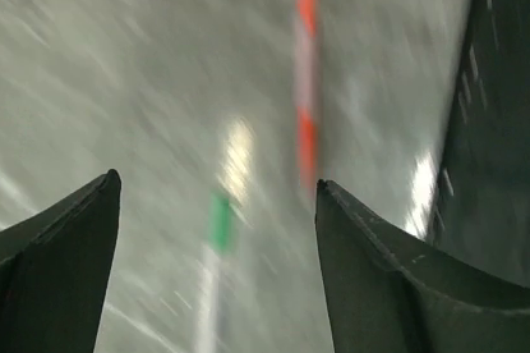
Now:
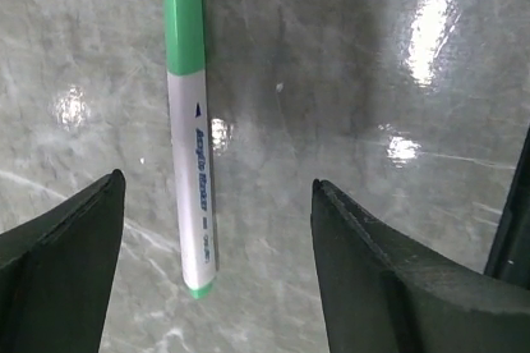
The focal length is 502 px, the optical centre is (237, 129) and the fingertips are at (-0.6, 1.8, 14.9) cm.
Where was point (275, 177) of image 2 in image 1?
[267, 323]
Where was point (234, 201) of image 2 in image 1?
[238, 337]
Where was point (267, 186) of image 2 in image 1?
[261, 329]
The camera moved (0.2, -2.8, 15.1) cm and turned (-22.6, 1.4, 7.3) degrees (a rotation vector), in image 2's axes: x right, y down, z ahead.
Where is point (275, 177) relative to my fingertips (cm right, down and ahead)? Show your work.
Same point in image 1: (267, 323)
Lens distortion: small
Without the rotation = (267, 323) rotated by (22.6, -1.4, -7.3) degrees = (264, 112)
Disparity in y = 112 - 177 = -65 px
Pixels from centre = 112 - 129 = -17 px
Depth = (focal length · move down - pixels from centre · move ahead) / disparity = (502 · (-2.8) - (-17) · 15.1) / (-65) = (-1405.6 - (-256.7)) / (-65) = -1148.9 / (-65) = 17.7 cm
Right of the camera = (x - centre x) · depth / focal length = (275 - 237) · 17.7 / 502 = 1.3 cm
Down from the camera = (y - centre y) · depth / focal length = (177 - 129) · 17.7 / 502 = 1.7 cm
From the fingertips = (right, down, depth) - fingertips = (1.3, 1.7, 17.7) - (-0.6, 1.8, 14.9) = (1.9, -0.1, 2.8) cm
Between the fingers? no
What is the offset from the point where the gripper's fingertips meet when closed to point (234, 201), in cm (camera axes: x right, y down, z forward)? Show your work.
Same point in image 1: (238, 337)
Lens distortion: small
Without the rotation = (238, 337) rotated by (22.6, -1.4, -7.3) degrees = (238, 128)
Disparity in y = 128 - 201 = -73 px
Pixels from centre = 128 - 129 = -1 px
Depth = (focal length · move down - pixels from centre · move ahead) / disparity = (502 · (-2.8) - (-1) · 15.1) / (-73) = (-1405.6 - (-15.1)) / (-73) = -1390.5 / (-73) = 19.0 cm
Right of the camera = (x - centre x) · depth / focal length = (234 - 237) · 19.0 / 502 = -0.1 cm
Down from the camera = (y - centre y) · depth / focal length = (201 - 129) · 19.0 / 502 = 2.7 cm
From the fingertips = (right, down, depth) - fingertips = (-0.1, 2.7, 19.0) - (-0.6, 1.8, 14.9) = (0.5, 0.9, 4.1) cm
Between the fingers? no
